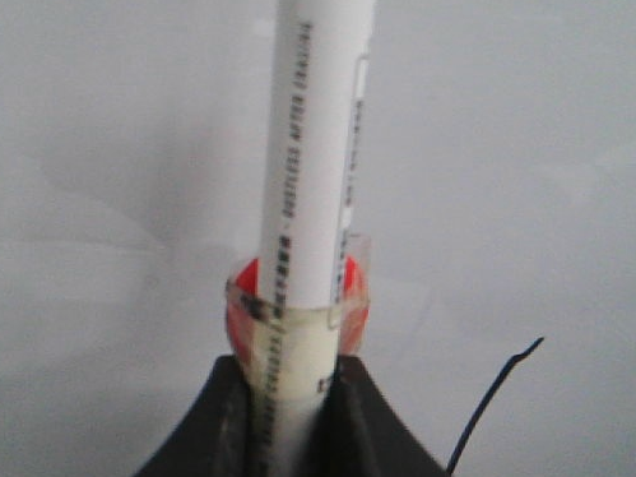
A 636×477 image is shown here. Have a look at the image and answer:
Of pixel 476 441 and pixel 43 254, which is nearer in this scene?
pixel 43 254

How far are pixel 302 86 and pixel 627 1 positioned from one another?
0.335 ft

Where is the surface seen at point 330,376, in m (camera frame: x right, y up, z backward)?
(0.002, -0.022, -0.102)

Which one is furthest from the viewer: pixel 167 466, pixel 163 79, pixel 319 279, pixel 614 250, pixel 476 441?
pixel 476 441

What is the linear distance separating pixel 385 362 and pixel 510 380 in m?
0.047

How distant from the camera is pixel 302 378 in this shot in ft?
0.334

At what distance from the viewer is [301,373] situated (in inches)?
3.99

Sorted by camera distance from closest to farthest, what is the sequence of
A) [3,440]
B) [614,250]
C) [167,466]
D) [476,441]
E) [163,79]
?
[167,466], [163,79], [3,440], [614,250], [476,441]

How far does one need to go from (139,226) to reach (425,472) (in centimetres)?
8.9

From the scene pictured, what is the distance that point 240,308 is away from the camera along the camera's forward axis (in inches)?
4.12

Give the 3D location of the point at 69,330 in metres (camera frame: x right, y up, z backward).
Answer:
(-0.059, -0.022, -0.148)

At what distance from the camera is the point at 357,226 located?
15.6cm

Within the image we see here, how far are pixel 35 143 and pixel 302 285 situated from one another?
6.9 centimetres

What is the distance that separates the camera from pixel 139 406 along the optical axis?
0.530ft

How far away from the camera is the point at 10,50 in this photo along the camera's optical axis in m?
0.117

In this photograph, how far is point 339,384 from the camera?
101 millimetres

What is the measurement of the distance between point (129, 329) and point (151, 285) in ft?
0.043

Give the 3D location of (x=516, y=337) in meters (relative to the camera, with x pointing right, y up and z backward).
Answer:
(0.059, -0.029, -0.193)

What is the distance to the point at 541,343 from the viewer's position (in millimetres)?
198

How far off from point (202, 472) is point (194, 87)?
0.271 feet

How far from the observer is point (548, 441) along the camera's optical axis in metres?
0.226

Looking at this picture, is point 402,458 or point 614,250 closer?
point 402,458

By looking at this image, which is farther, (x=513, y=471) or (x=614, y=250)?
(x=513, y=471)
